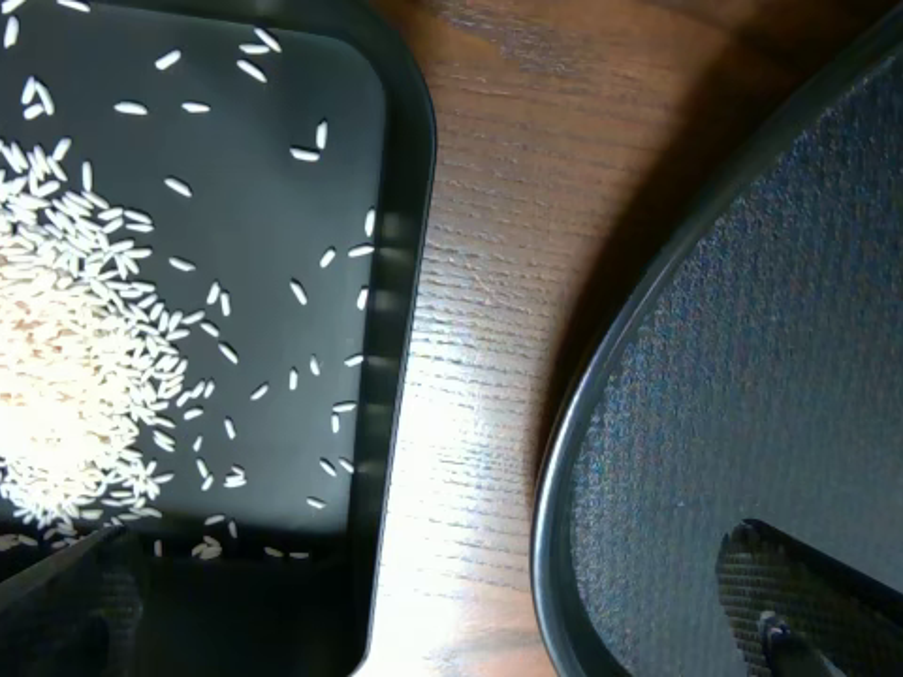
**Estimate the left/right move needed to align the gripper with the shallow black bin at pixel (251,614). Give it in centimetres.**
5.8 centimetres to the left.

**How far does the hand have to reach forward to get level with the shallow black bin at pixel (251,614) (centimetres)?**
About 6.6 centimetres.

